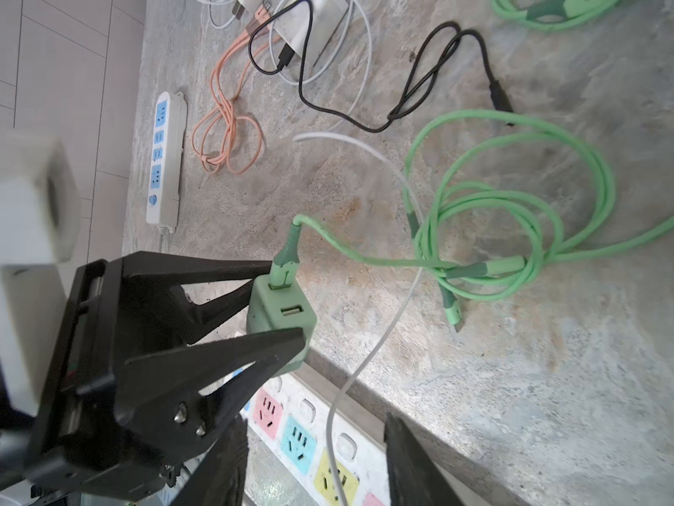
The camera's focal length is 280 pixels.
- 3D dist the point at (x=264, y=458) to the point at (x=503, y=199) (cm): 32
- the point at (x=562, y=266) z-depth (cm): 18
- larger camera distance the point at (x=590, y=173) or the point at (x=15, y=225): point at (x=590, y=173)
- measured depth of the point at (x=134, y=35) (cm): 62
